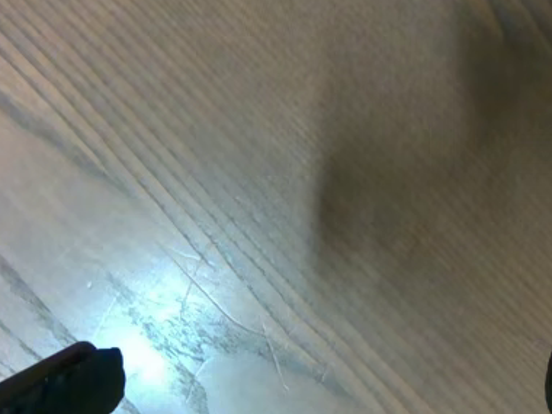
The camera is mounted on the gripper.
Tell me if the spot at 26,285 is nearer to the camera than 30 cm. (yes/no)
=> Yes.
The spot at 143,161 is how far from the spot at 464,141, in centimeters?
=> It comes to 15.7 cm.
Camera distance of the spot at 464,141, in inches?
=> It's roughly 8.9 in from the lens.
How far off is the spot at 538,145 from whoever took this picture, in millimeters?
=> 222 mm or so.
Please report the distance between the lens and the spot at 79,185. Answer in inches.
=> Its depth is about 9.4 in.
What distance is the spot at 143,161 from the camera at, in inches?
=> About 9.3 in.
